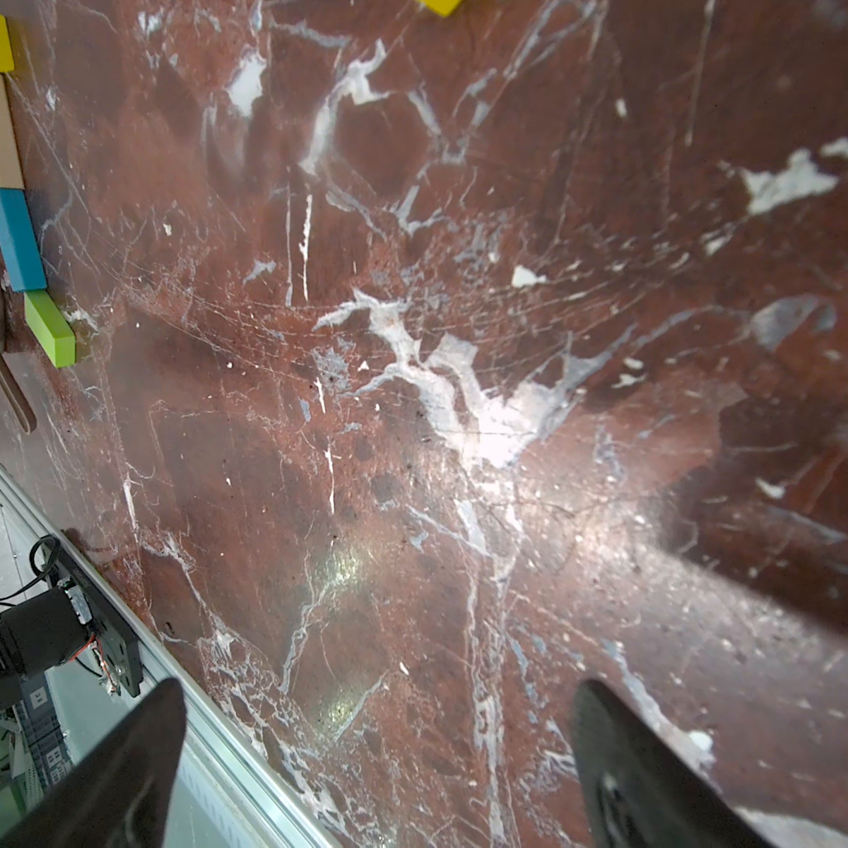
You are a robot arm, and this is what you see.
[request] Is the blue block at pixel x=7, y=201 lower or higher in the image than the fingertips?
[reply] higher
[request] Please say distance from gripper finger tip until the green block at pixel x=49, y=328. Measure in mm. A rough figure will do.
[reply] 337 mm
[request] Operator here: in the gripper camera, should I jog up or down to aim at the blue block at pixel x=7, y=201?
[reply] up
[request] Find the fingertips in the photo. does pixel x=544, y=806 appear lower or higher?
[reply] lower
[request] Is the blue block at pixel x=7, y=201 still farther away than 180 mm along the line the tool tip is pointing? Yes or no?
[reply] yes
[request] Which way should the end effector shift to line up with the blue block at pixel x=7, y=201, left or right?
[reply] left
